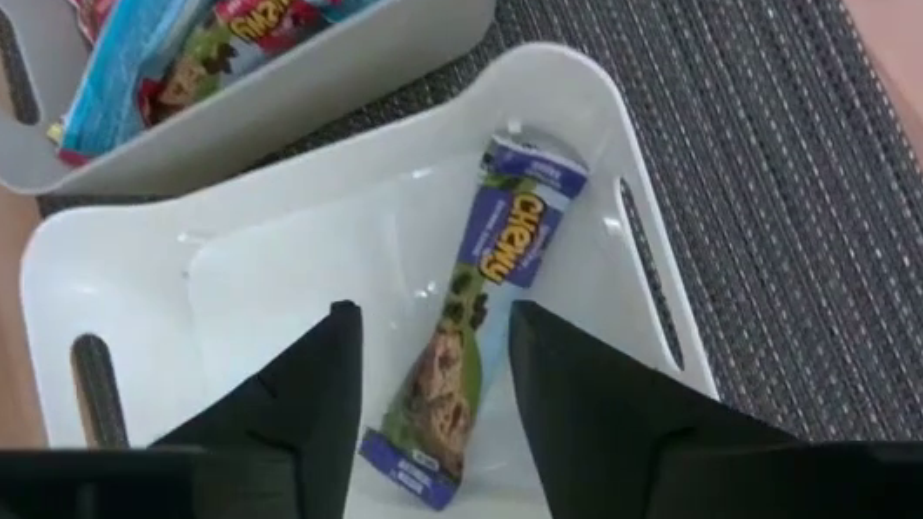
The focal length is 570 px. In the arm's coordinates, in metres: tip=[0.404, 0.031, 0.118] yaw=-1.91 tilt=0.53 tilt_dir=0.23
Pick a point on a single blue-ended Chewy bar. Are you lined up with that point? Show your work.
Single blue-ended Chewy bar: pixel (488, 274)
Going straight down, the gripper lands at: (514, 305)
Gap right in the image ≈ -0.006 m
Gap up in the image ≈ 0.013 m
Image right, in the arm's axes = (cos(yaw), sin(yaw)) = (cos(-1.91), sin(-1.91)) = (-0.333, -0.943)
Image up, in the arm's axes = (-sin(yaw), cos(yaw)) = (0.943, -0.333)
Move = gap right × image right + gap up × image up = -0.006 × (-0.333, -0.943) + 0.013 × (0.943, -0.333) = (0.014, 0.001) m
Goal = tip + move = (0.404, 0.031) + (0.014, 0.001) = (0.418, 0.032) m
Length of the move = √(0.014² + 0.001²) = 0.014 m
Lined up (within 0.02 m)? 0.014 < 0.02, so yes
